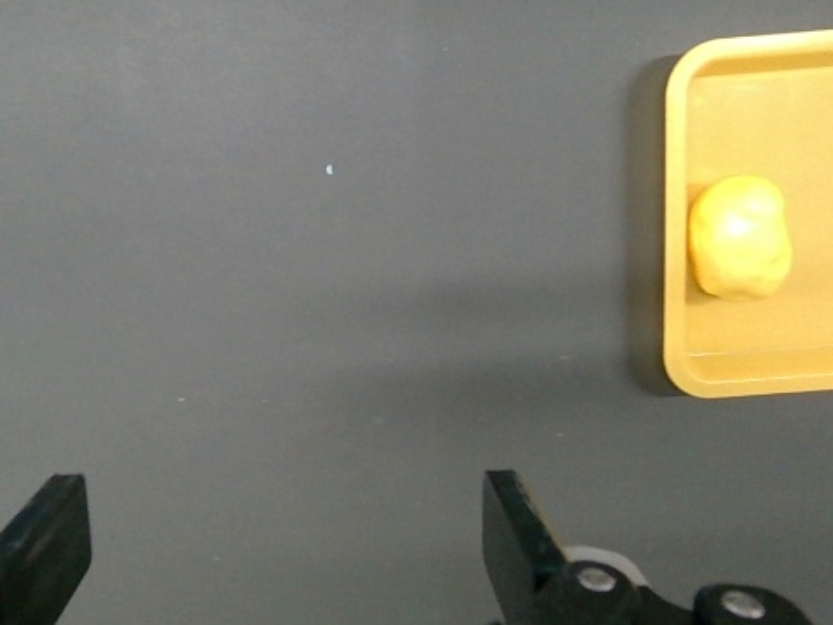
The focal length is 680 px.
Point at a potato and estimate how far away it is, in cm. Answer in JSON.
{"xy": [737, 238], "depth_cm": 46.5}
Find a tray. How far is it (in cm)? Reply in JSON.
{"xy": [743, 377], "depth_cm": 50.3}
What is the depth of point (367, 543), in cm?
55.7
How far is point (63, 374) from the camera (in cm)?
53.7
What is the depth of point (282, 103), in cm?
50.0
